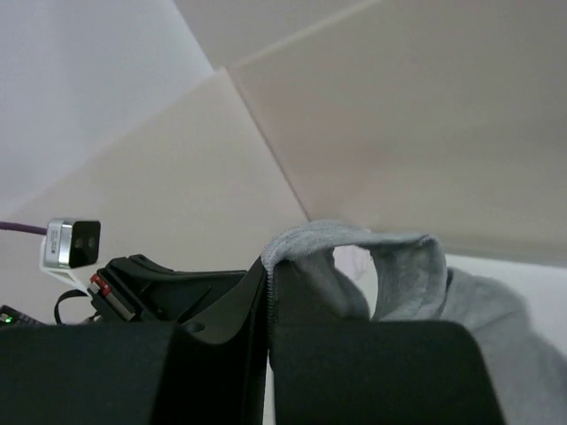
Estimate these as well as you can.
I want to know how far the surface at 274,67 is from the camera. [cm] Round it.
75

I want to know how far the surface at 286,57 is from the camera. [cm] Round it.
71

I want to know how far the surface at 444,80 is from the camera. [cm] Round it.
55

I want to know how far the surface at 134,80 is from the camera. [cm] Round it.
75

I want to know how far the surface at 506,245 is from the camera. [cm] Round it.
71

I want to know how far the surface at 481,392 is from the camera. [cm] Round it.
3

